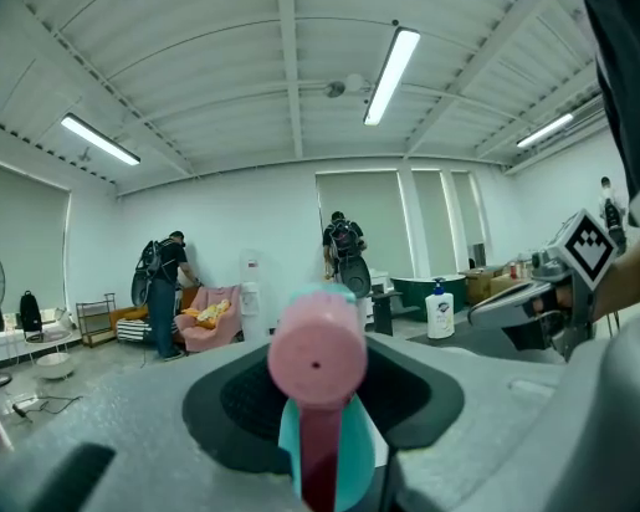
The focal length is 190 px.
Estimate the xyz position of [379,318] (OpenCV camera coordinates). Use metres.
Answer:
(0.176, 0.188, 0.532)

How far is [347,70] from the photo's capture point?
4.590ft

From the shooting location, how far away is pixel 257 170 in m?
2.92

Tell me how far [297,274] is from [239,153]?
2.21 m

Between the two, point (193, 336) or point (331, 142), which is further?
point (331, 142)

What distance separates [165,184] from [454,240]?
5.59 metres

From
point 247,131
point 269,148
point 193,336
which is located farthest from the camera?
point 269,148

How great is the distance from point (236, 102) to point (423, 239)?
11.292ft

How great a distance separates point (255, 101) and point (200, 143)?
114.9cm

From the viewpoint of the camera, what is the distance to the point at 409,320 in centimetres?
261.1

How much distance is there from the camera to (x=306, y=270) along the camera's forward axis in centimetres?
289.4

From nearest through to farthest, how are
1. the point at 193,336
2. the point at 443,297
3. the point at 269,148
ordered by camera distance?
the point at 443,297
the point at 193,336
the point at 269,148

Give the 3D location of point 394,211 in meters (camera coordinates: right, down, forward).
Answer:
(1.329, -0.779, 3.145)

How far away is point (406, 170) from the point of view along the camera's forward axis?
10.332ft

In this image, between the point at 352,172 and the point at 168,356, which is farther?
the point at 352,172

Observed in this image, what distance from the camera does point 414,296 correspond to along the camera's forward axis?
2.49 meters

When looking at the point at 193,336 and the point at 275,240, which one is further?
the point at 275,240

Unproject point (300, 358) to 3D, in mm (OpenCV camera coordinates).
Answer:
(-7, 37, 64)

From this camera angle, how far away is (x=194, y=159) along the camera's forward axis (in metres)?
2.56

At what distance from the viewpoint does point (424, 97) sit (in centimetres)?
176.3

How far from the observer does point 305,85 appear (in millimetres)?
1569

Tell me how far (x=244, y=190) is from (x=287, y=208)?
0.80 m

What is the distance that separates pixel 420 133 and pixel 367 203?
1461 mm
